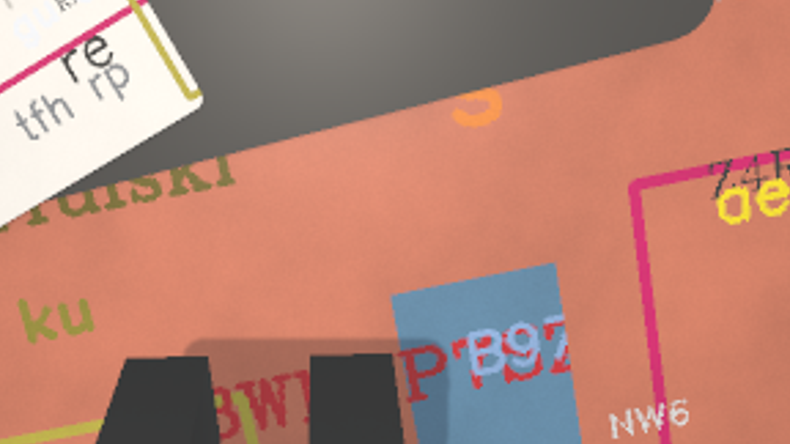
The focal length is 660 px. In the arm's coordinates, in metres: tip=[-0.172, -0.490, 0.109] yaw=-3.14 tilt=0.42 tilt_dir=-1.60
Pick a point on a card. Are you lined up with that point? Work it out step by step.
Card: pixel (12, 89)
Where the gripper would land: (287, 282)
Offset right in the picture ~ -0.070 m
Offset up in the picture ~ 0.052 m
Picture right, in the arm's axes = (cos(yaw), sin(yaw)) = (cos(-3.14), sin(-3.14)) = (-1.000, -0.002)
Picture up, in the arm's axes = (-sin(yaw), cos(yaw)) = (0.002, -1.000)
Move = offset right * picture right + offset up * picture up = -0.070 * (-1.000, -0.002) + 0.052 * (0.002, -1.000) = (0.070, -0.052) m
Goal = tip + move = (-0.172, -0.490) + (0.070, -0.052) = (-0.102, -0.542) m
Length of the move = sqrt(0.070**2 + (-0.052)**2) = 0.087 m
Lined up (within 0.02 m)? 0.087 >= 0.02, so no
